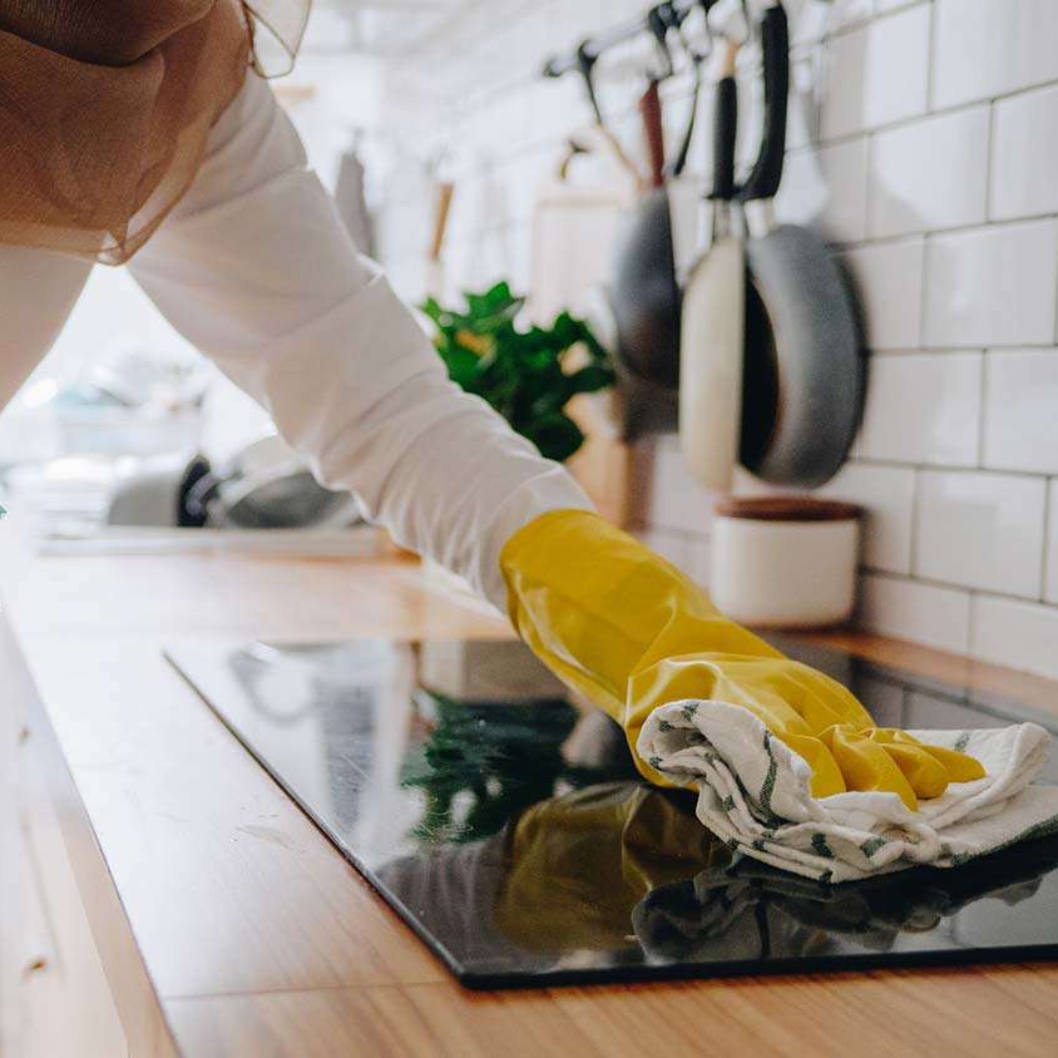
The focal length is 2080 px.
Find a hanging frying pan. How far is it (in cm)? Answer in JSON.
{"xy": [717, 316], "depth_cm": 163.3}
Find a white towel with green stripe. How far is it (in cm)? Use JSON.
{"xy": [853, 821], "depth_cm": 94.7}
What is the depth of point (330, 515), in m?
2.199
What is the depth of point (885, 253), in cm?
155.6
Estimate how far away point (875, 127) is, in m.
1.566
